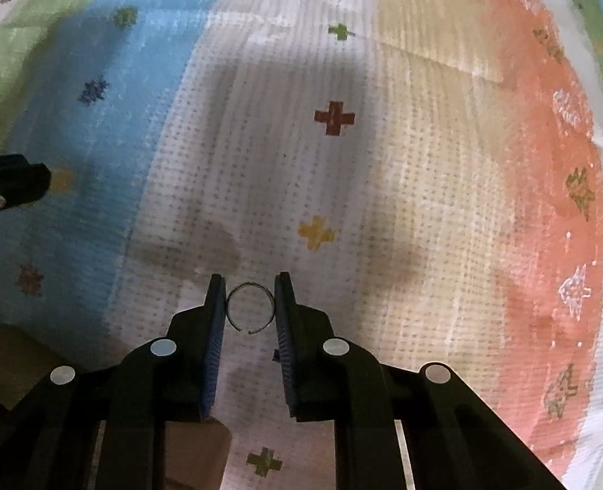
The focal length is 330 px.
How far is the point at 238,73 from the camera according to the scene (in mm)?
155

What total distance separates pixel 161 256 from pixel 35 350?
84mm

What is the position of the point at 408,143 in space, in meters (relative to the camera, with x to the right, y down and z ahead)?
(0.055, -0.050, 0.157)

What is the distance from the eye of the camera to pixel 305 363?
3.18 inches

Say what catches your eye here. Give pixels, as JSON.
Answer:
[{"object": "thin silver open ring", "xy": [250, 305]}]

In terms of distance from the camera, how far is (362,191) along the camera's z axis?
0.497ft

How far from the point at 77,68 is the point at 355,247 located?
197mm

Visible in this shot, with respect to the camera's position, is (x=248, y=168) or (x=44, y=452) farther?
(x=248, y=168)

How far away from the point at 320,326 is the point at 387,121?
11.3 centimetres

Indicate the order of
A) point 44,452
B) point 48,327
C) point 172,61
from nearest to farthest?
point 44,452 → point 48,327 → point 172,61

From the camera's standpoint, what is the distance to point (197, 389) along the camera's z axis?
7.1 cm

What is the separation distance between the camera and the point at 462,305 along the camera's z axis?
0.151 meters

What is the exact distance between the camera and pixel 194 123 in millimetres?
151

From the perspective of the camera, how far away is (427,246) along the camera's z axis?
152 mm

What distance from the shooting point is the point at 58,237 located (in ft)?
0.453

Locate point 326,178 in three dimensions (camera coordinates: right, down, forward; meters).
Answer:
(0.012, -0.031, 0.151)

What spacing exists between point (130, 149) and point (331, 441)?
17.3 centimetres
